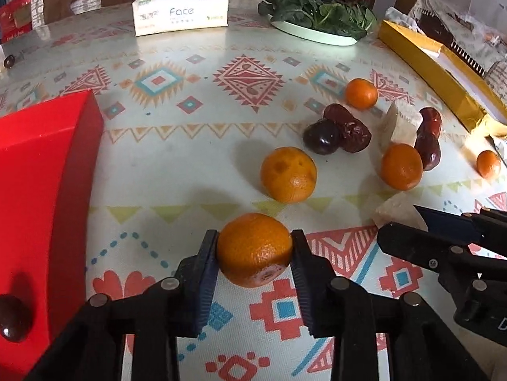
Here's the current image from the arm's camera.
[request] If a cord tied at the lens exactly reached the orange at (254, 245), would it be too short for the dark fruit at (320, 137)?
A) yes
B) no
[reply] A
[request] Suppose we store range-from-camera for the orange at (254, 245) and the dark fruit at (320, 137). Which gets the maximum of the two ranges, the orange at (254, 245) or the dark fruit at (320, 137)?
A) the dark fruit
B) the orange
[reply] A
